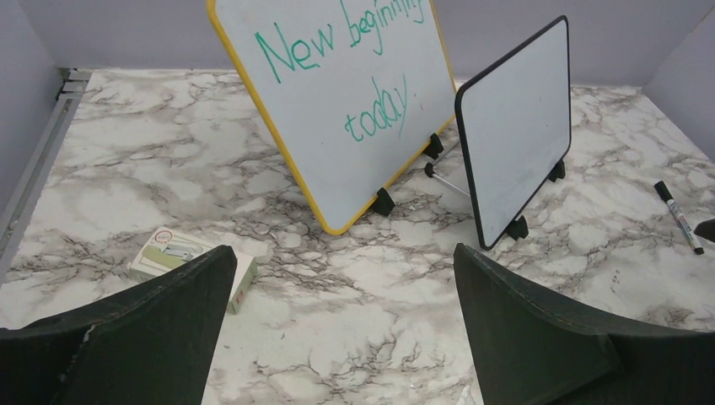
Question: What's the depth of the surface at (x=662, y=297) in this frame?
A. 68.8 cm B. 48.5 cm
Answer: B.

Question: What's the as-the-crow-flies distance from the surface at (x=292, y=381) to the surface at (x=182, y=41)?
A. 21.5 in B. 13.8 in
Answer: A.

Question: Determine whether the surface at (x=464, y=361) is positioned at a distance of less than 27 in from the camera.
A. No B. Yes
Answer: B.

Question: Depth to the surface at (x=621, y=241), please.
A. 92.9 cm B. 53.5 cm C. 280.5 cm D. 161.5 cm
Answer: B.

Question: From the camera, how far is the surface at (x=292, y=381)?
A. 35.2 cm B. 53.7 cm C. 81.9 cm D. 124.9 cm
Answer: A.

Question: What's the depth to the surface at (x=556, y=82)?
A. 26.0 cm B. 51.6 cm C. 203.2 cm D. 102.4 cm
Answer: B.

